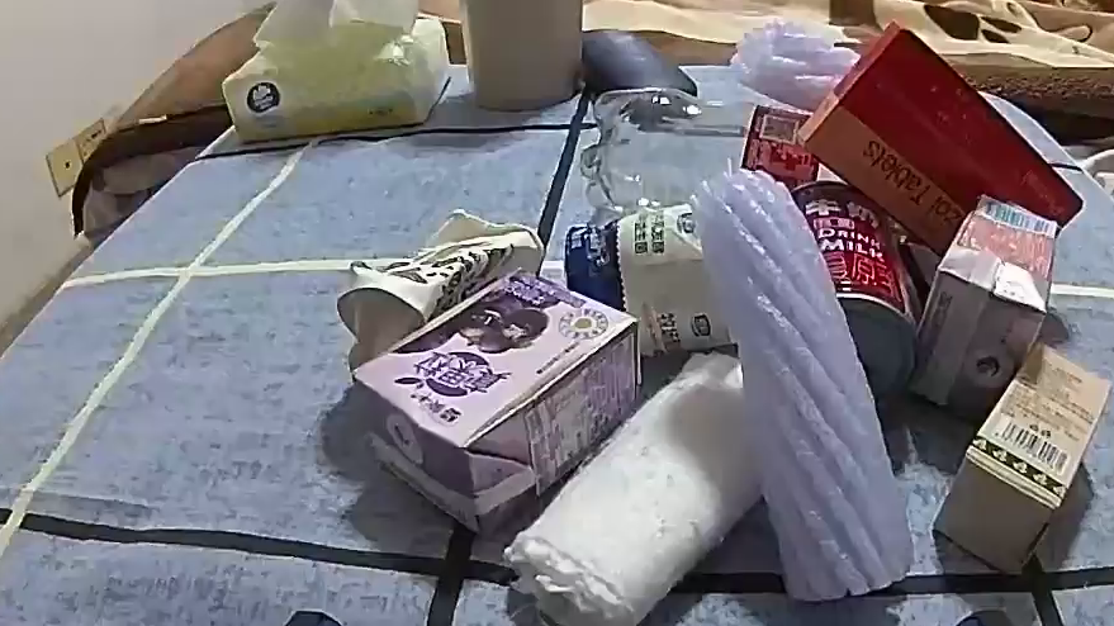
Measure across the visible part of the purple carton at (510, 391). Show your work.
Physical span ~ 8.2 cm
Opposite edges: (388, 468), (630, 317)
Span in the image = sqrt((630 - 388)**2 + (468 - 317)**2) = 285 px
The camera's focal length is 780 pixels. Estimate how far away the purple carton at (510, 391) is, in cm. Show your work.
Distance = focal length * physical span / span in the image = 780 * 8.2 / 285 = 22.4 cm
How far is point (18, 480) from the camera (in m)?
0.214
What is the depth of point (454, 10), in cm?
82.8
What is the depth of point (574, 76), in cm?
47.5
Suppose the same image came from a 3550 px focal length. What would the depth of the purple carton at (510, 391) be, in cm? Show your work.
Distance = focal length * physical span / span in the image = 3550 * 8.2 / 285 = 102.1 cm
